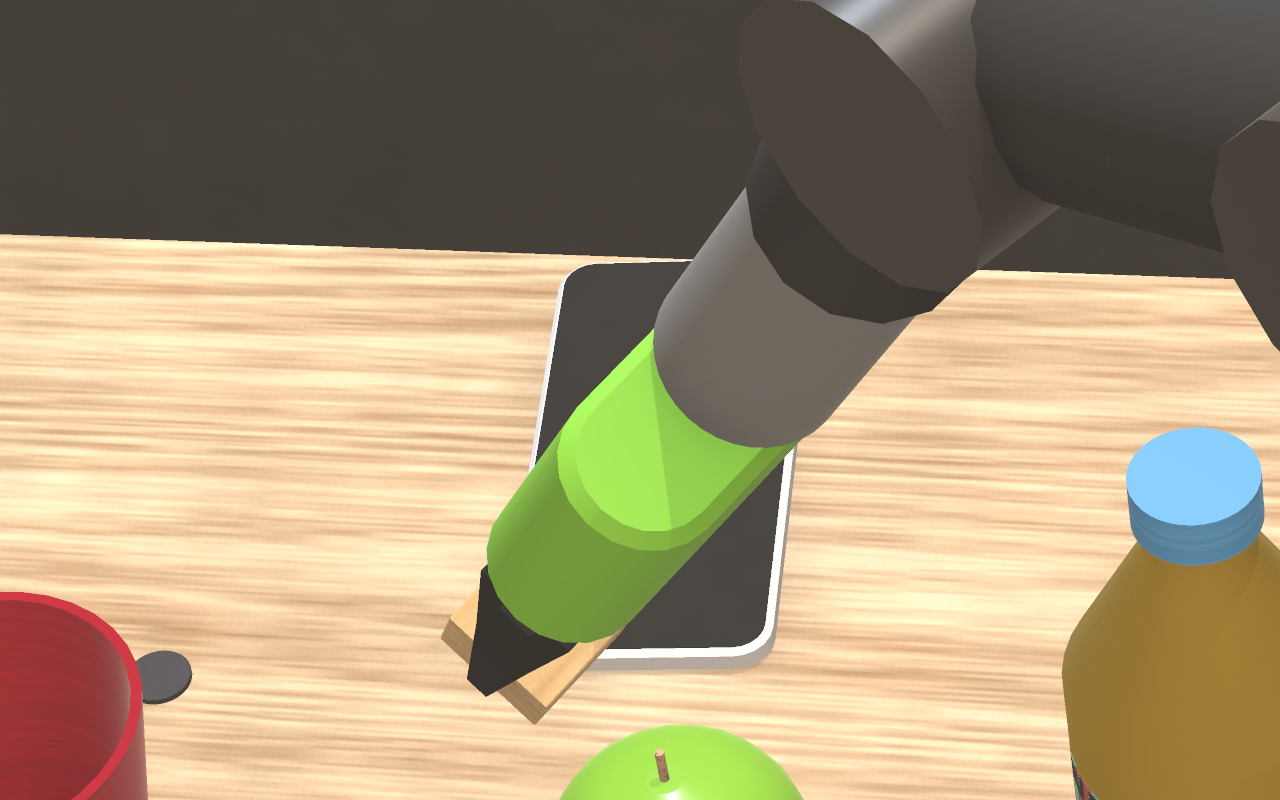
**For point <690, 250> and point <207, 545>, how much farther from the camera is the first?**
about 0.39 m

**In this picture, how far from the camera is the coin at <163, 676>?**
about 1.40 m

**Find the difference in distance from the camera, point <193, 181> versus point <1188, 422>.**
about 0.44 m

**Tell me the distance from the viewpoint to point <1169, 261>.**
about 1.79 m

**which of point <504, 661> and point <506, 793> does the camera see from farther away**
point <506, 793>

